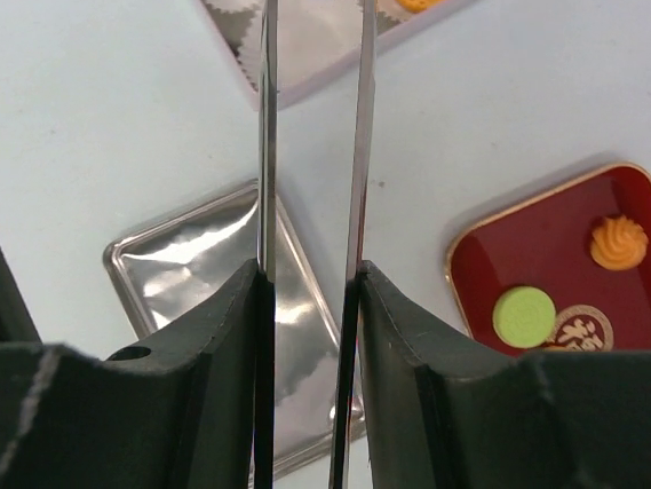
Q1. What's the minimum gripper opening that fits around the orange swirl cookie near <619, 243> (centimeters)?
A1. 3.9 cm.

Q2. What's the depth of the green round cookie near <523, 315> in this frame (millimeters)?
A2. 316 mm.

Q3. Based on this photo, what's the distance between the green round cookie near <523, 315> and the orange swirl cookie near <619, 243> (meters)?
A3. 0.087 m.

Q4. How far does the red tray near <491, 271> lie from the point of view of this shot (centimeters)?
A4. 32.0 cm.

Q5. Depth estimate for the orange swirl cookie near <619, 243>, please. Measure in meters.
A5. 0.318 m.

